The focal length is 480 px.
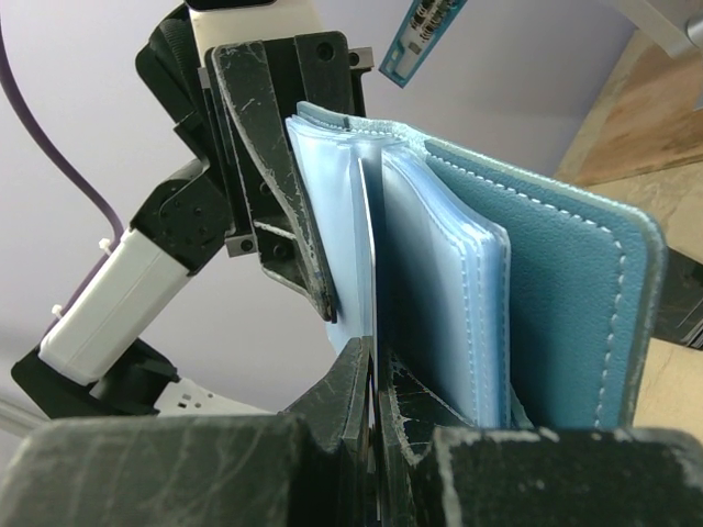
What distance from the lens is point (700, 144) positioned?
1.480 ft

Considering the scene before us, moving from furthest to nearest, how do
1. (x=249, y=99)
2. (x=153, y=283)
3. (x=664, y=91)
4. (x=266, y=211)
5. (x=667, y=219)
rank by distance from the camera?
(x=664, y=91), (x=667, y=219), (x=153, y=283), (x=266, y=211), (x=249, y=99)

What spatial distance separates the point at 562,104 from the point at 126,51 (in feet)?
2.187

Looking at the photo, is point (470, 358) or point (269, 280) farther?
point (269, 280)

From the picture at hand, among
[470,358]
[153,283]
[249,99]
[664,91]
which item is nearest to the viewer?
[470,358]

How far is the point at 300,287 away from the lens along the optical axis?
0.199 m

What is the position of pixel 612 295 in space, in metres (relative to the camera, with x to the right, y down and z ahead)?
(0.040, 0.005, 0.071)

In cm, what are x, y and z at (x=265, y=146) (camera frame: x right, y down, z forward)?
(-3.4, -4.7, 19.5)

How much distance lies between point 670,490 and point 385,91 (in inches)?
30.23

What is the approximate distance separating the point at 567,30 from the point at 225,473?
892 mm

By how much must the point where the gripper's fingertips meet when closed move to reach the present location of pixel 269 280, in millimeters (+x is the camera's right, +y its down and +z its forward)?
(-133, -2, 601)

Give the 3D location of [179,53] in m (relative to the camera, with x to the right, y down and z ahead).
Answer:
(-0.095, -0.116, 0.270)

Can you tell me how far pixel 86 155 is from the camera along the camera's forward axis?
2.278ft

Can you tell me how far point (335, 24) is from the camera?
72.5 centimetres

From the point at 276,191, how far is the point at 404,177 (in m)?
0.094

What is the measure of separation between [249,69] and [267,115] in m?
0.020

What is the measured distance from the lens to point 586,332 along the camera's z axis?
0.077m

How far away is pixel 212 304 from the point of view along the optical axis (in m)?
0.748

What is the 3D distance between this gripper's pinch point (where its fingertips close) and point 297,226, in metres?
0.058

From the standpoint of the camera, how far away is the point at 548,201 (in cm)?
7.9

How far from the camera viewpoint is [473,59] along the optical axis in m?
0.747

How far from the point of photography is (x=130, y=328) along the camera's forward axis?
39.5 centimetres

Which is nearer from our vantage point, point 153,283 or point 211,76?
point 211,76

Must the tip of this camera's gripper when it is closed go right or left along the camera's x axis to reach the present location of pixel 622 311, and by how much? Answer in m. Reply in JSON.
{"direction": "right", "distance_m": 0.034}

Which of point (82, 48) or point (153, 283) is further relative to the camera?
point (82, 48)

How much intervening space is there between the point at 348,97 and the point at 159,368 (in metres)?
0.375

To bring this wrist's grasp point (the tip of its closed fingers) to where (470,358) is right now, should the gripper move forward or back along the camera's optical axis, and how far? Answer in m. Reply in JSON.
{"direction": "back", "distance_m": 0.066}
